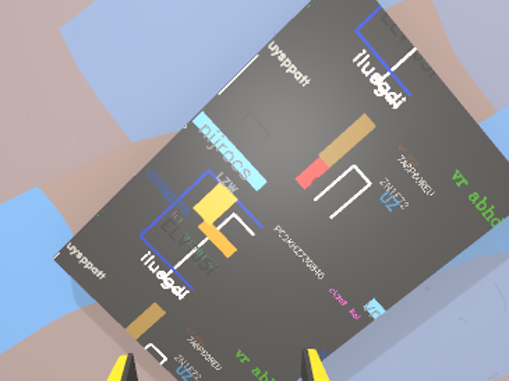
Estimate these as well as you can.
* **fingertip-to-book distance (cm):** 7.6
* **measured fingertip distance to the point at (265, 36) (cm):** 13.2
